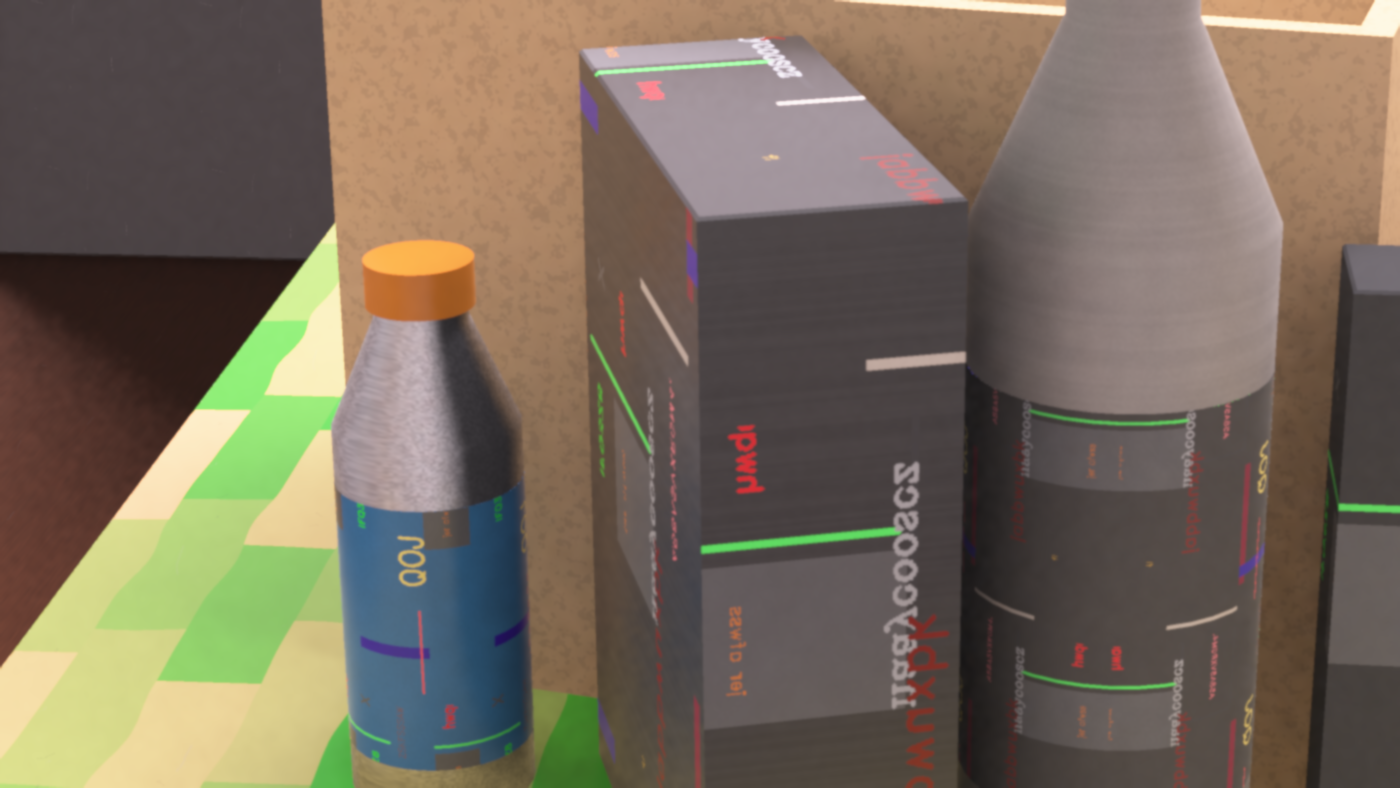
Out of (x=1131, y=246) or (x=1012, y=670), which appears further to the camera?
(x=1012, y=670)

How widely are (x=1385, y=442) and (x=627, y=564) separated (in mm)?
197

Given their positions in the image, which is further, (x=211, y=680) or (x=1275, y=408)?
(x=211, y=680)

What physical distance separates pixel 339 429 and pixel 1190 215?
24.6cm

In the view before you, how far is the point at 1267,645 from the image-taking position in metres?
0.81

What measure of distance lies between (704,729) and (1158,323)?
14.2 centimetres

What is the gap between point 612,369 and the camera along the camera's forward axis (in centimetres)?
76.7

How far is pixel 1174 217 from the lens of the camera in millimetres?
678

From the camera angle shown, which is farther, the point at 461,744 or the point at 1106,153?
the point at 461,744

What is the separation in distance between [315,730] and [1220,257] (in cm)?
32.9

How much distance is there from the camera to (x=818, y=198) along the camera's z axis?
2.124ft

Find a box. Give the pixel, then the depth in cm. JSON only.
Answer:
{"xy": [770, 424], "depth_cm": 65.6}

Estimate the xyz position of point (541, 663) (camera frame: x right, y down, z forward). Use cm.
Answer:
(-4.8, 8.2, 88.9)

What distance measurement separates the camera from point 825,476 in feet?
2.18

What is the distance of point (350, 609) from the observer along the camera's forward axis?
0.81 meters

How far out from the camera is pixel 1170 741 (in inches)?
28.42

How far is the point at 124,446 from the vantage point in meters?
2.85

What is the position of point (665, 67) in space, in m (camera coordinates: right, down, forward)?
(-0.009, -0.084, 0.757)
